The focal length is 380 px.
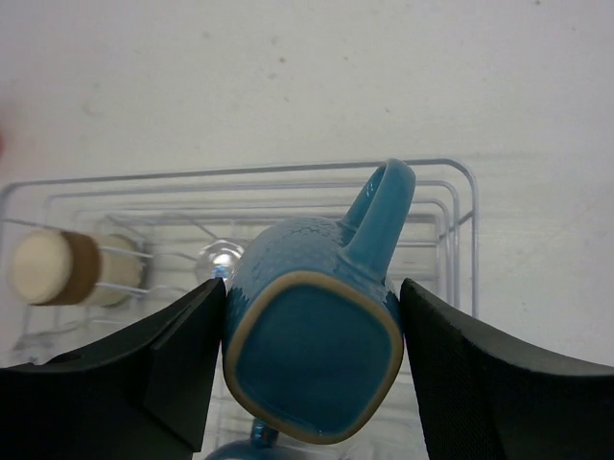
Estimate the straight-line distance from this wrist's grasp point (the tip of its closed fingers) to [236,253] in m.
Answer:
0.143

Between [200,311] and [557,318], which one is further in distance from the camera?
[557,318]

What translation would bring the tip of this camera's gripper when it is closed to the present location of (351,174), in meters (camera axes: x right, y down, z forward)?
(0.037, -0.076, 0.212)

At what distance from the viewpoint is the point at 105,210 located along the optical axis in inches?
17.31

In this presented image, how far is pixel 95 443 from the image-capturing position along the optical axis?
2.42 inches

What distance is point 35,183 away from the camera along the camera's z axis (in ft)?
1.556

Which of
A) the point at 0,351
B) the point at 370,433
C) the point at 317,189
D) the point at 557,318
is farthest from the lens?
the point at 0,351

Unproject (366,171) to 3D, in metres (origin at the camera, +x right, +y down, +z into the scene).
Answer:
(0.049, -0.061, 0.358)

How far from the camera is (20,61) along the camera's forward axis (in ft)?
1.716

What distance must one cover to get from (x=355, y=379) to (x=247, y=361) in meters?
0.033

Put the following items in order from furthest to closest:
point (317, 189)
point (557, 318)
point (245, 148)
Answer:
point (245, 148) > point (317, 189) > point (557, 318)

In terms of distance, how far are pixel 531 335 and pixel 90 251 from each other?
0.378m

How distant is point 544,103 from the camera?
32.3cm

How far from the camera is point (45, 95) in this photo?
498mm

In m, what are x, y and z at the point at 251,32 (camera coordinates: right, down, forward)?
(-0.070, -0.229, 0.420)

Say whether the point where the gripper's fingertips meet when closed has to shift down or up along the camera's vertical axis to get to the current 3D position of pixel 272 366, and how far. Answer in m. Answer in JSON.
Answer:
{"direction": "down", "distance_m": 0.021}

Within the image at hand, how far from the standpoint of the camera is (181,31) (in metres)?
0.450

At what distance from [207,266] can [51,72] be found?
42.6 centimetres

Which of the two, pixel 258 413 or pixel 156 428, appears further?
pixel 258 413

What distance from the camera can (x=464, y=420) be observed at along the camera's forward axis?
0.256ft

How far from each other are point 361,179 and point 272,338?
26.7 cm

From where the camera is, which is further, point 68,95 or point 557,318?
point 68,95

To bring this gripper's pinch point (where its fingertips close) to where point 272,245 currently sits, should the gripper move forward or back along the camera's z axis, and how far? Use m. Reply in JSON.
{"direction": "back", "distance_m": 0.019}

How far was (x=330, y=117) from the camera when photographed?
377 millimetres

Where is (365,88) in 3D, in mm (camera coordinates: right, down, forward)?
(50, -145, 371)

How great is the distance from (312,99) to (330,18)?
0.091 meters

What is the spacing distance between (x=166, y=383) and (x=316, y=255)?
0.179ft
